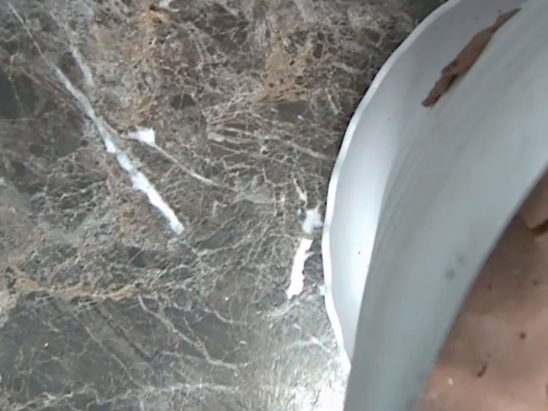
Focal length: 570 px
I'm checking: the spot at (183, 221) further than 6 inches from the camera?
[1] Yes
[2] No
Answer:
1
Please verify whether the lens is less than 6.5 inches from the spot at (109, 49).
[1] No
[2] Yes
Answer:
1
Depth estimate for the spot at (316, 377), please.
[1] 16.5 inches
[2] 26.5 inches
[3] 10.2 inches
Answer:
3
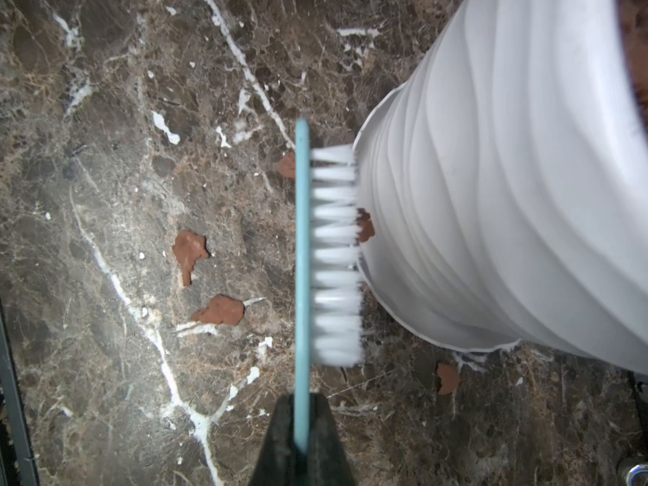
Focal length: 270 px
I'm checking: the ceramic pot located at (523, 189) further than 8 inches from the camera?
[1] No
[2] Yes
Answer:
1
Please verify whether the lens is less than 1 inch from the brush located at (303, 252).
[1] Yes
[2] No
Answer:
2
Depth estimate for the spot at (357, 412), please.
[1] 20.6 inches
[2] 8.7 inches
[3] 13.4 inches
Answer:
2
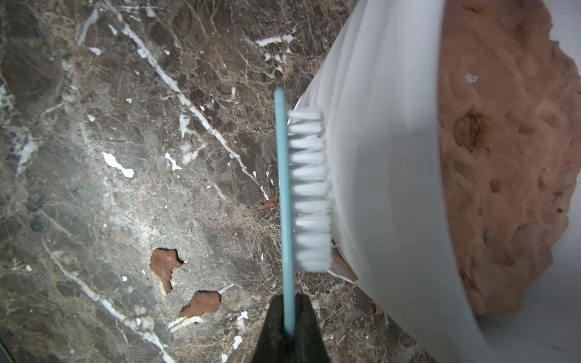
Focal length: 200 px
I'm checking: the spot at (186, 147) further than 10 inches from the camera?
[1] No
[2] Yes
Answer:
1
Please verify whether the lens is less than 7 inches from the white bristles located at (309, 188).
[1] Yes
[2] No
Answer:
1
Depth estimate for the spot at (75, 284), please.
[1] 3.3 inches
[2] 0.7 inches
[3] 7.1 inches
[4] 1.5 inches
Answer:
3
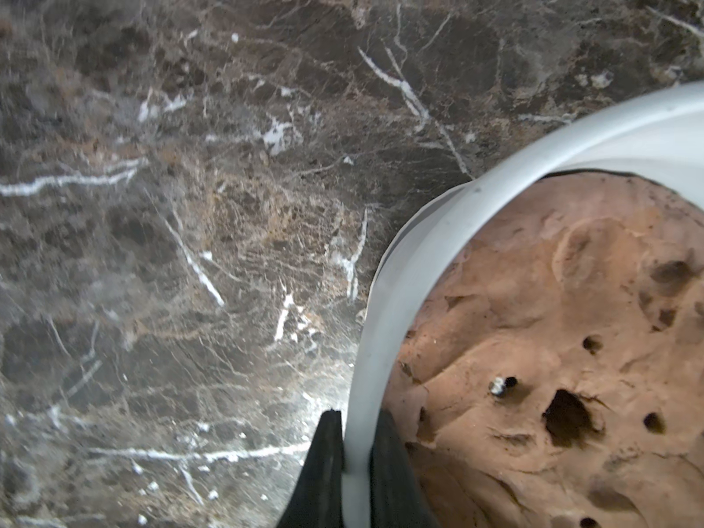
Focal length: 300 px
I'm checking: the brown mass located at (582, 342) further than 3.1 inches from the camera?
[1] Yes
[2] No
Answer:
1
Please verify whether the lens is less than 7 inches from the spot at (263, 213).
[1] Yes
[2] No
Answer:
2
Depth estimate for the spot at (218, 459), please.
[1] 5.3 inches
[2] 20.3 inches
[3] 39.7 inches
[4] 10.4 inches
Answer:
4
